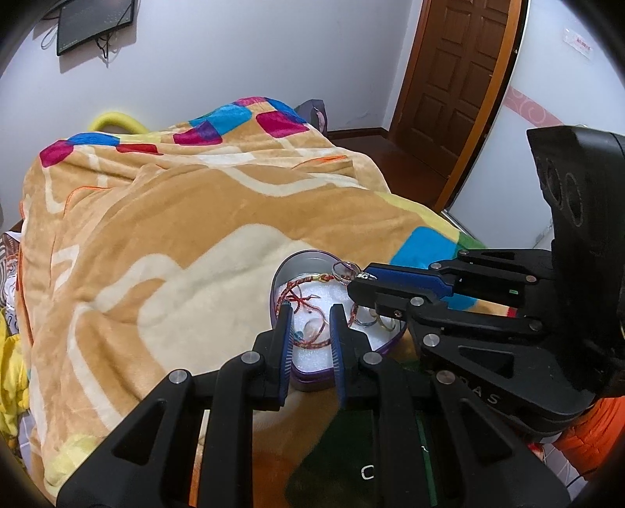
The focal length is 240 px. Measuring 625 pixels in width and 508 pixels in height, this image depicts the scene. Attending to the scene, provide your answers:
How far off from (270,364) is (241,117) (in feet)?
2.031

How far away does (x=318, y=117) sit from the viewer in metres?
1.224

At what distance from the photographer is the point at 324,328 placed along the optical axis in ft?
0.515

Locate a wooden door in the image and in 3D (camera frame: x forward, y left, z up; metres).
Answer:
(461, 77), at (1.120, -1.059, 1.241)

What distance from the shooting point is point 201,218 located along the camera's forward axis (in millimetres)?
211

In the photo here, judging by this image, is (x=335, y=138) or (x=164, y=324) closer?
(x=164, y=324)

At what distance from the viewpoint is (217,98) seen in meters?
1.039

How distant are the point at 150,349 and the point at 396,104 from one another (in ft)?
7.432

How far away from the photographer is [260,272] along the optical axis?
0.207 m

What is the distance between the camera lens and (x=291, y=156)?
0.482 m

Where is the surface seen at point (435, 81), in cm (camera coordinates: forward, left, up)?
(131.1, -93.8, 130.0)

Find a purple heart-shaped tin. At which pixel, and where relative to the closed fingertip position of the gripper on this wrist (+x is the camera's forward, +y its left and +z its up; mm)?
[277,274], offset (41, 25, 19)

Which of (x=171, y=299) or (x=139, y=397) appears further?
(x=171, y=299)

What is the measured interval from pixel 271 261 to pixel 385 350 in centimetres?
12.6

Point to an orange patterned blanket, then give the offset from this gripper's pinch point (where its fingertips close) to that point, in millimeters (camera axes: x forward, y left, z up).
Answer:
[188, 219], offset (76, 118, 66)

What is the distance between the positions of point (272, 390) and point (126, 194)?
0.864 feet

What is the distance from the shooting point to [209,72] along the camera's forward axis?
0.897 m

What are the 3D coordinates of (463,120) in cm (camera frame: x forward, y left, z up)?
(128.7, -109.1, 94.6)

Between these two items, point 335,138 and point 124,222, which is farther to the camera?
point 335,138

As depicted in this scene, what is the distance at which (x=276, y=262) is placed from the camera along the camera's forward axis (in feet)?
0.715
